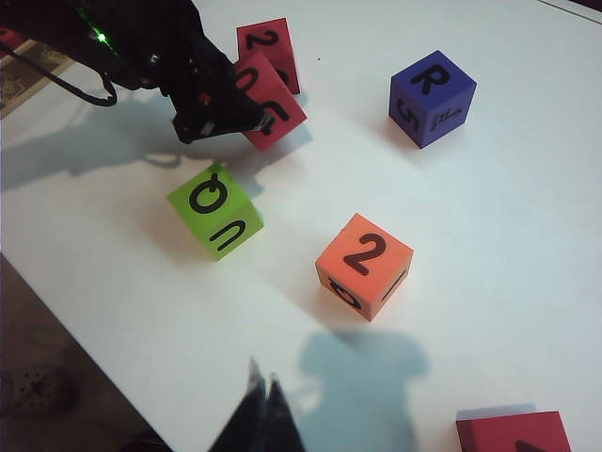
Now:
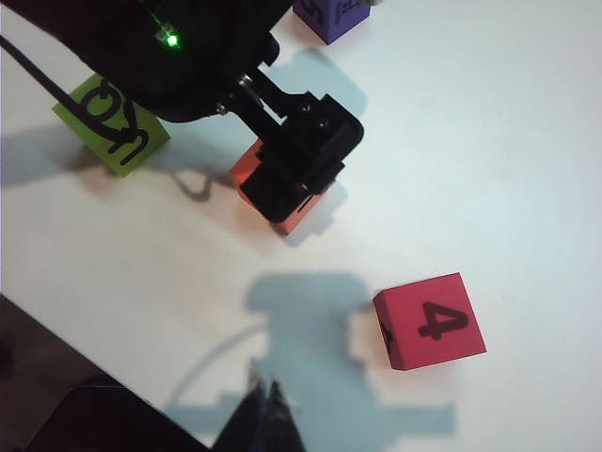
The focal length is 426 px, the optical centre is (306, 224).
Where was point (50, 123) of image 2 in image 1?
[160, 203]
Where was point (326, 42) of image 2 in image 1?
[420, 146]
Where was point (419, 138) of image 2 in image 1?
[512, 249]
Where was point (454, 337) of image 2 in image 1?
out of view
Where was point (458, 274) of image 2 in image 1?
[557, 412]
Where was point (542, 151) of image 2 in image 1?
out of view
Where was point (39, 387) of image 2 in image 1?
[99, 433]
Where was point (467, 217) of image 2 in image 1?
[566, 342]
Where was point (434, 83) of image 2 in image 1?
[530, 193]
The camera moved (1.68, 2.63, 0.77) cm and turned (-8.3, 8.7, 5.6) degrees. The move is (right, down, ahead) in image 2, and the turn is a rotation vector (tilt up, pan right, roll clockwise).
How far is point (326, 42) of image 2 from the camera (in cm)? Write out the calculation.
Match in image 1: (420, 146)
Lens distortion: small
Corrected for the turn = (420, 146) rotated by (8.3, -8.7, -5.6) degrees = (345, 75)
Disparity in y = 75 - 42 = 33 px
Pixels from centre = 75 - 224 = -149 px
Depth = (focal length * move down - pixels from centre * move ahead) / disparity = (426 * 2.63 - (-149) * 0.77) / 33 = (1120.38 - (-114.73)) / 33 = 1235.11 / 33 = 37.4 cm
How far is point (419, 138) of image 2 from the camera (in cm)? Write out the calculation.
Match in image 1: (512, 249)
Lens distortion: small
Corrected for the turn = (512, 249) rotated by (8.3, -8.7, -5.6) degrees = (436, 171)
Disparity in y = 171 - 138 = 33 px
Pixels from centre = 171 - 224 = -53 px
Depth = (focal length * move down - pixels from centre * move ahead) / disparity = (426 * 2.63 - (-53) * 0.77) / 33 = (1120.38 - (-40.81)) / 33 = 1161.19 / 33 = 35.2 cm
